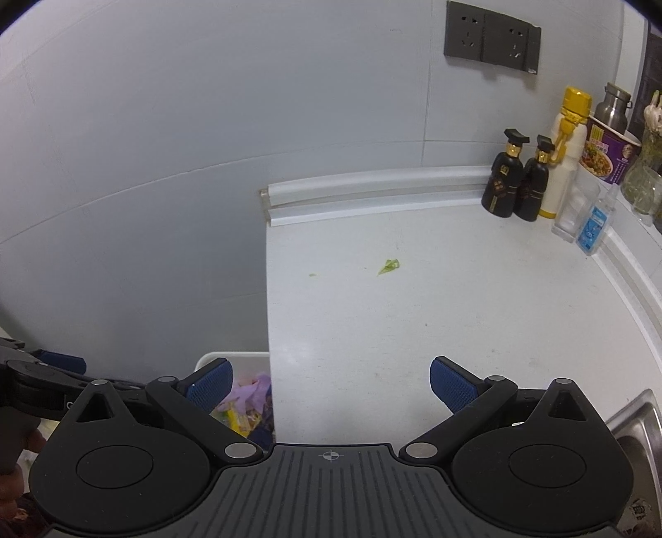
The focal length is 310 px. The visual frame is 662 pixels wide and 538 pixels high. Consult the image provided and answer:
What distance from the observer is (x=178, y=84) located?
29.2 centimetres

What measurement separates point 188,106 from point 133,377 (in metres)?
0.796

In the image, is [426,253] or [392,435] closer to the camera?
[392,435]

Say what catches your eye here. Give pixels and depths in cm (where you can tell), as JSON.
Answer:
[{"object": "white counter", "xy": [455, 314], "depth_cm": 33.3}, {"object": "noodle cup", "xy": [606, 155]}, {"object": "grey socket plate", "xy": [490, 37]}, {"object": "yellow-capped bottle", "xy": [564, 157], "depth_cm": 36.3}, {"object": "clear container", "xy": [577, 206]}, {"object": "steel sink", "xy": [637, 421]}]

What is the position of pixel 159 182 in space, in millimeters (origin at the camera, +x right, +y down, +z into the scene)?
(-256, -157, 386)

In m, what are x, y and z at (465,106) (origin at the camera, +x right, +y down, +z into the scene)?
(0.200, -0.272, 0.372)

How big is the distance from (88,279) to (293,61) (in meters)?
0.544

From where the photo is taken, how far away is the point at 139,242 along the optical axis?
1.476ft

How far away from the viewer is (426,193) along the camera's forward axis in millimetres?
469

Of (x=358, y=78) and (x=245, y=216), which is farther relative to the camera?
(x=245, y=216)

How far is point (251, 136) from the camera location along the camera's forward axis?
37.1 cm

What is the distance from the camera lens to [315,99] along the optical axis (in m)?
0.347

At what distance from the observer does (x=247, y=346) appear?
718 mm

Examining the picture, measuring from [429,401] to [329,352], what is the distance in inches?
4.42

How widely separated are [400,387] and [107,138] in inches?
19.54

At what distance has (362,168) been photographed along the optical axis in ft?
1.425

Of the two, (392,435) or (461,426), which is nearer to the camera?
(461,426)

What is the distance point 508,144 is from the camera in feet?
1.250
